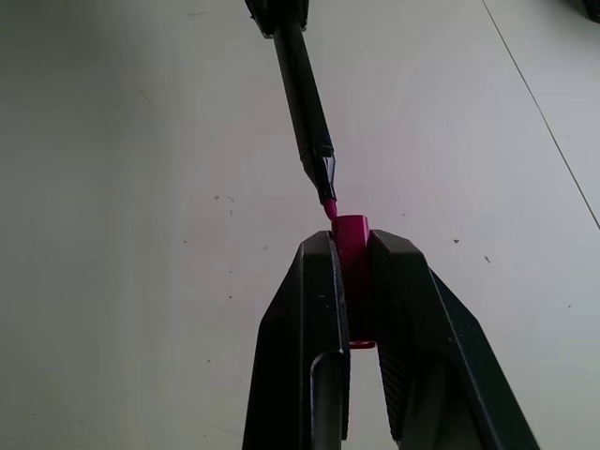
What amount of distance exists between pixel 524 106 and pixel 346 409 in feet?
0.931

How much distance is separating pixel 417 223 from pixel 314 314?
157mm

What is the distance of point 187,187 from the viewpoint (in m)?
0.183

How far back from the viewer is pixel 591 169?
25.5cm

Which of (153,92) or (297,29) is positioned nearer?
(297,29)

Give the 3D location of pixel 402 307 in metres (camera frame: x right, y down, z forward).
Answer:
(0.019, 0.015, 0.066)

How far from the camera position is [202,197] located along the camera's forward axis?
0.182 meters

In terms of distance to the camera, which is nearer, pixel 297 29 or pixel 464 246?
pixel 297 29

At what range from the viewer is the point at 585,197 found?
0.244 m

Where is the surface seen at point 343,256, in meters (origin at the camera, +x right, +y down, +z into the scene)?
(0.012, 0.008, 0.093)

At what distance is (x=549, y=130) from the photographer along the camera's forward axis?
0.859ft

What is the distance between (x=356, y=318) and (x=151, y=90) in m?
0.176

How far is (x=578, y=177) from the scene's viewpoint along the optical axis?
0.249 m

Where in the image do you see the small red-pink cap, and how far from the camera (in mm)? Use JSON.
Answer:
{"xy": [351, 234], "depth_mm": 95}

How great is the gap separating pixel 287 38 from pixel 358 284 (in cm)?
8.8

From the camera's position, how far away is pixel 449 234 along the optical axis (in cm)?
20.9

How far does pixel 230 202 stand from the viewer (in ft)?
0.606

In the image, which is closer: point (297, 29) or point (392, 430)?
point (392, 430)
